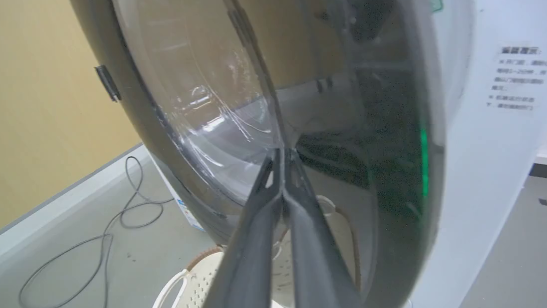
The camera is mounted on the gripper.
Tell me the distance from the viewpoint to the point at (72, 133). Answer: 90.1 cm
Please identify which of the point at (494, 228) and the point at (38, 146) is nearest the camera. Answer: the point at (494, 228)
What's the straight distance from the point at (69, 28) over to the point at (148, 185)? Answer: 62.3 cm
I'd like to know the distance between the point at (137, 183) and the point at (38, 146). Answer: 34.7 cm
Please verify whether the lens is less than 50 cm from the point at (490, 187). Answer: yep
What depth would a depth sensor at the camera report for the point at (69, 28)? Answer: 81.0 cm
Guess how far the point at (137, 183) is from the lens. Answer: 100.7 cm
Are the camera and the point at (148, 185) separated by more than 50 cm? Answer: yep
